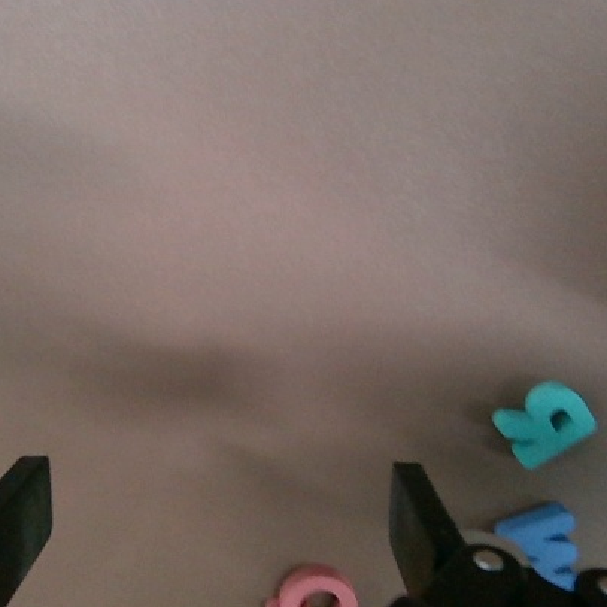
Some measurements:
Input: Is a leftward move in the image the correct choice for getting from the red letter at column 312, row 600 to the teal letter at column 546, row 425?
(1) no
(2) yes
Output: (1) no
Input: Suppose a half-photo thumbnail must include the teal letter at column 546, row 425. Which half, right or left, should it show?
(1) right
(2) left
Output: (1) right
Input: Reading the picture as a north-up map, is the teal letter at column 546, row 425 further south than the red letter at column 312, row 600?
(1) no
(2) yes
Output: (1) no
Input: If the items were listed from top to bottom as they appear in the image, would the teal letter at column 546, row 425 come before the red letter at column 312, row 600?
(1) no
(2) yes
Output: (2) yes
